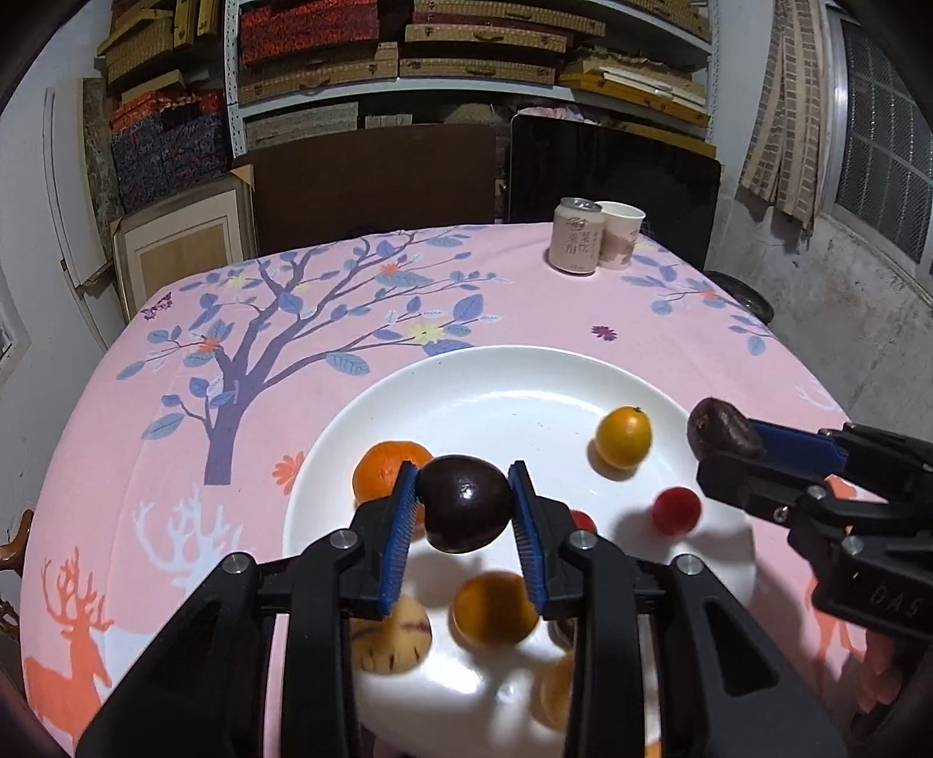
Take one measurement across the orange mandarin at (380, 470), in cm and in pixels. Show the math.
True size ~ 3.9 cm
Opposite edges: (354, 493), (413, 442)
Size in pixels = sqrt((413 - 354)**2 + (493 - 442)**2) = 78 px
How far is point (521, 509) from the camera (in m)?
0.096
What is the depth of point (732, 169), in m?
1.038
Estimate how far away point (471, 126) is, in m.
0.974
